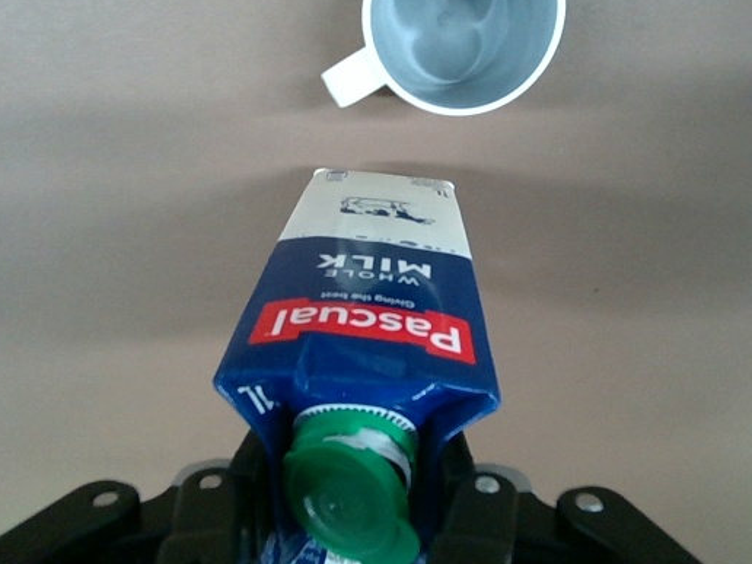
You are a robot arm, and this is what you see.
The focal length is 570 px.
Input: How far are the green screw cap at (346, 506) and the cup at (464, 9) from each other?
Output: 27.4cm
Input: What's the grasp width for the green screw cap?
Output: 2.9cm
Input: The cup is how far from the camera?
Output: 31.6cm
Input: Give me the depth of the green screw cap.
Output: 12.4cm
